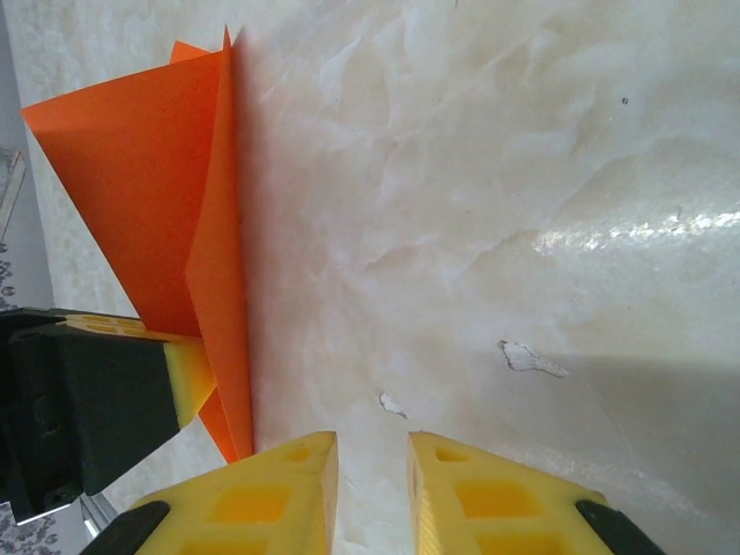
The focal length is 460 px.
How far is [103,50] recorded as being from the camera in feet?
1.016

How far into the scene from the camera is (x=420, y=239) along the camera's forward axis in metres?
0.128

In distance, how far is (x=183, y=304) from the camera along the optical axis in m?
0.190

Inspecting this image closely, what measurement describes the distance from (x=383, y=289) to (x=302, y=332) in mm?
50

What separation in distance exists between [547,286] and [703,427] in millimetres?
39

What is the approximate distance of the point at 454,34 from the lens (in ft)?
0.365

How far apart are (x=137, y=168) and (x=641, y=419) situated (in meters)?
0.186

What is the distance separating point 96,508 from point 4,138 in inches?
19.81

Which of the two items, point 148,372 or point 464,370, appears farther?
point 148,372

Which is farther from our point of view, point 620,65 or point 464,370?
point 464,370

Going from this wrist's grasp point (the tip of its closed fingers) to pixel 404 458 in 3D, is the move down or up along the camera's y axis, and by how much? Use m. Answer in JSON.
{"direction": "down", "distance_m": 0.021}

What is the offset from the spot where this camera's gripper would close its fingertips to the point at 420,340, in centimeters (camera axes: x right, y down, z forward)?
(1.4, -1.8, 4.0)

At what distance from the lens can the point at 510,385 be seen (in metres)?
0.113

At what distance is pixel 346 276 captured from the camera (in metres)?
0.154

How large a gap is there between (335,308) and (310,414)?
0.164 feet

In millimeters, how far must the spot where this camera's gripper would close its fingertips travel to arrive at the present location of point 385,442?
60

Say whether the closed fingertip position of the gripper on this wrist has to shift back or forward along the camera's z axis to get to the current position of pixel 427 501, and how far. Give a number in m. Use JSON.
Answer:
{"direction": "back", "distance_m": 0.026}

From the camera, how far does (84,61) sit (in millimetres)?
345

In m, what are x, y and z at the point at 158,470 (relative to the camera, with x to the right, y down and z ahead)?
(-0.163, 0.145, 0.349)

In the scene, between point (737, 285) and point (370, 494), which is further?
point (370, 494)

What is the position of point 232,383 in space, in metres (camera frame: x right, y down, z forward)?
(-0.060, 0.044, 0.199)

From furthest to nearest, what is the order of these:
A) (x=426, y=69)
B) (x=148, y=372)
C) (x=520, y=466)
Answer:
(x=148, y=372) > (x=426, y=69) > (x=520, y=466)

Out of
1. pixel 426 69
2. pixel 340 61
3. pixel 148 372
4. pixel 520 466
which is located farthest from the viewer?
pixel 148 372

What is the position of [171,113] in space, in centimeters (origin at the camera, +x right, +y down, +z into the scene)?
(-7.9, -6.7, 17.9)

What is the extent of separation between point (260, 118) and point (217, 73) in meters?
0.025

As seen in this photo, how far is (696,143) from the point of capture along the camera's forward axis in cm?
7.9

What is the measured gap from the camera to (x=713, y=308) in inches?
3.18
